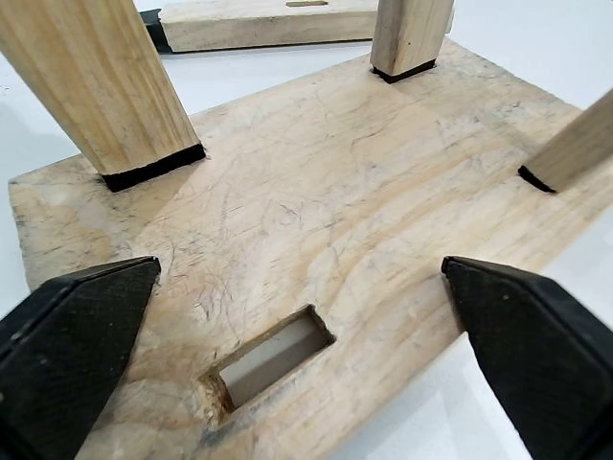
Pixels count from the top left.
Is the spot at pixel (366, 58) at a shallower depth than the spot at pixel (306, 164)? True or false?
False.
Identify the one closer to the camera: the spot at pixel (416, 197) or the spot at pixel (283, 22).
spot at pixel (416, 197)
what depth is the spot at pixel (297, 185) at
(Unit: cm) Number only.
11.9
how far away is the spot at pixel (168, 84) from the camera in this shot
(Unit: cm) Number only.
10.9
